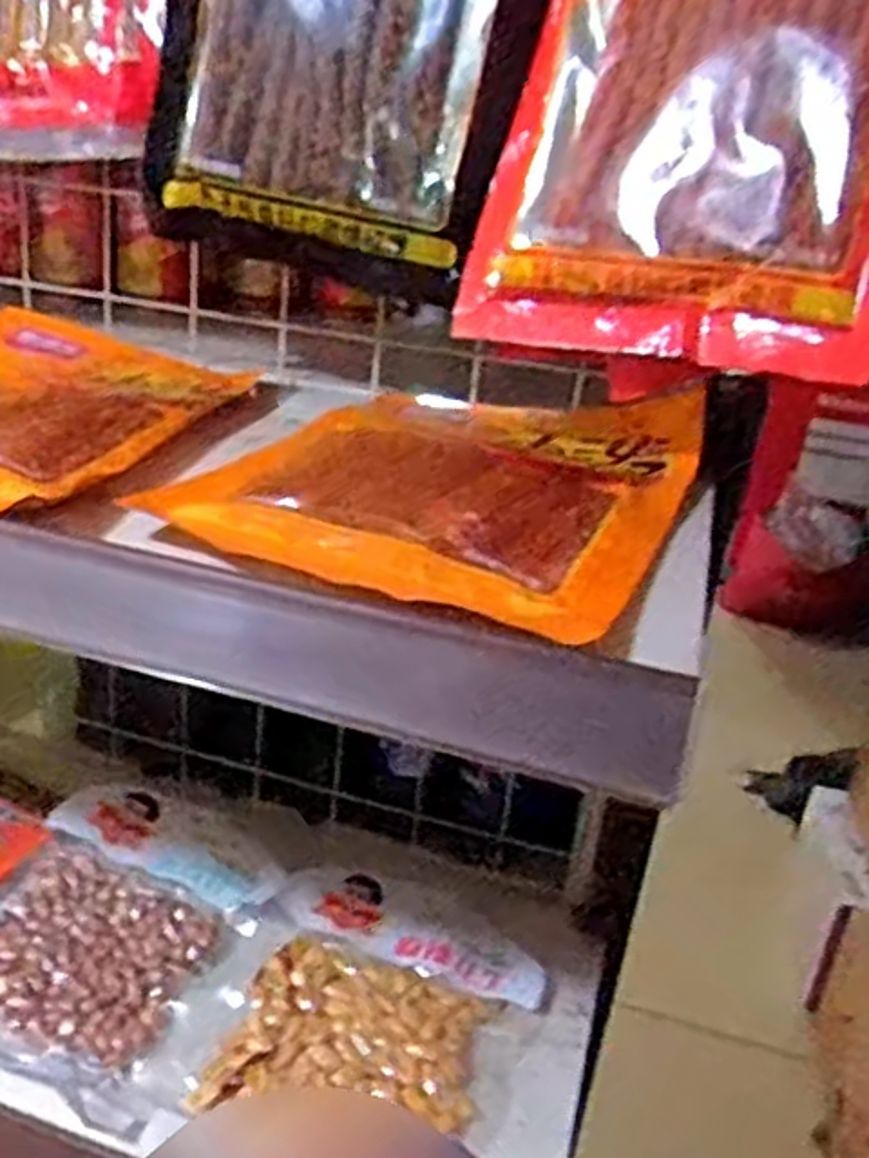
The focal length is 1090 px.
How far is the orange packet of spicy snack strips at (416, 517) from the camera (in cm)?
49.7
